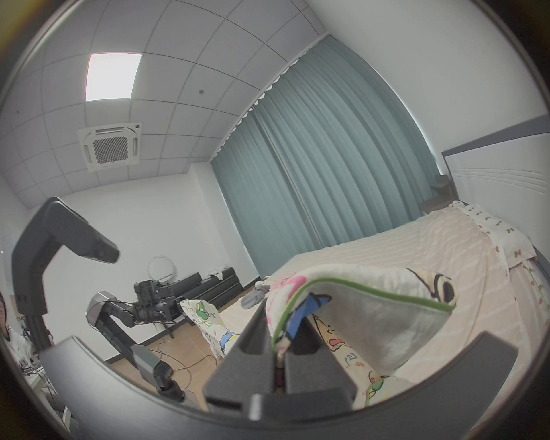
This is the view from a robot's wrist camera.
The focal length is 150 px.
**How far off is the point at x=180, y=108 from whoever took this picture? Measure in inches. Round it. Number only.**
61

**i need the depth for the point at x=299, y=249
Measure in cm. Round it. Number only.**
231

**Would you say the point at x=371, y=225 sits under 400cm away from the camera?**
Yes

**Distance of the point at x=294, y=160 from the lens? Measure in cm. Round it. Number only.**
198

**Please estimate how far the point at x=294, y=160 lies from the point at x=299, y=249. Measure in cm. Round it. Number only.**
134

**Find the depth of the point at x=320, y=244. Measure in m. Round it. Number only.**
2.06

